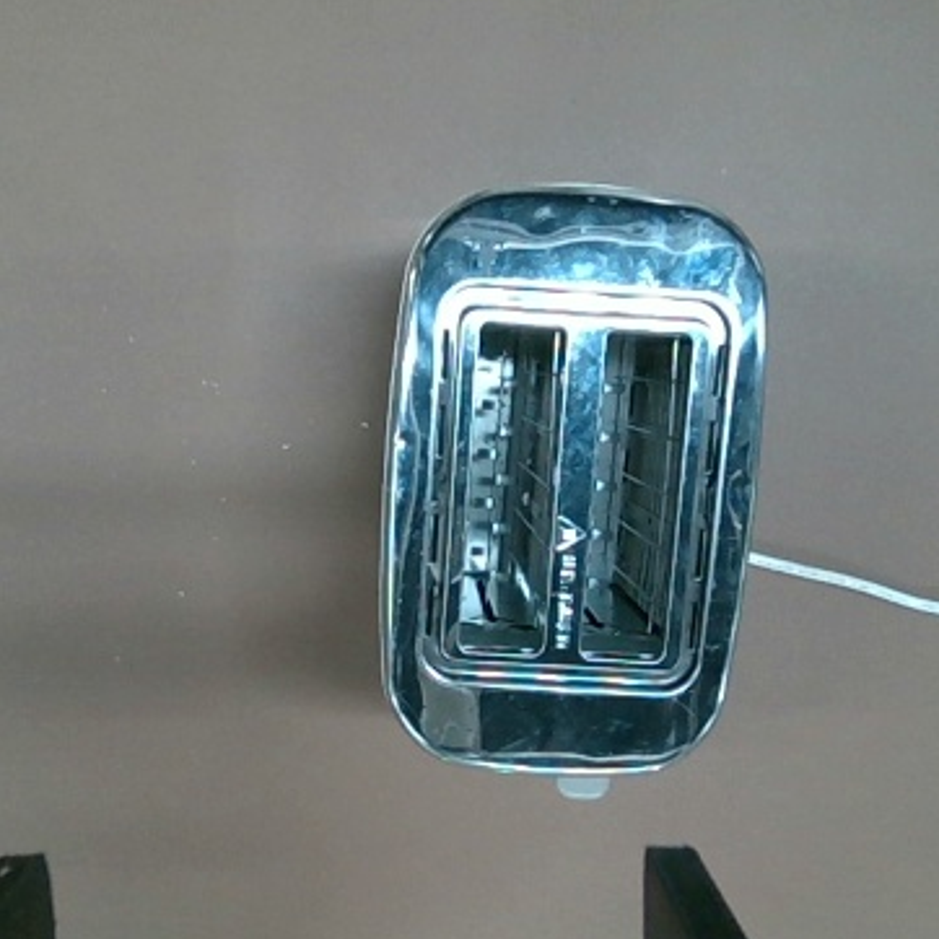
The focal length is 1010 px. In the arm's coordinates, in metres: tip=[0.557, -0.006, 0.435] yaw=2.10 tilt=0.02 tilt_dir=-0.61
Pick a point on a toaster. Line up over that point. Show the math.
Toaster: pixel (582, 512)
Going straight down, the gripper lands at: (395, 566)
Offset right in the image ≈ 0.078 m
Offset up in the image ≈ 0.022 m
Image right, in the arm's axes = (cos(yaw), sin(yaw)) = (cos(2.10), sin(2.10)) = (-0.505, 0.863)
Image up, in the arm's axes = (-sin(yaw), cos(yaw)) = (-0.863, -0.505)
Move = offset right · image right + offset up · image up = 0.078 · (-0.505, 0.863) + 0.022 · (-0.863, -0.505) = (-0.058, 0.056) m
Goal = tip + move = (0.557, -0.006) + (-0.058, 0.056) = (0.499, 0.050) m
Distance to move = √((-0.058)² + 0.056²) = 0.081 m
Already lined up (within 0.02 m)? 0.081 ≥ 0.02, so no
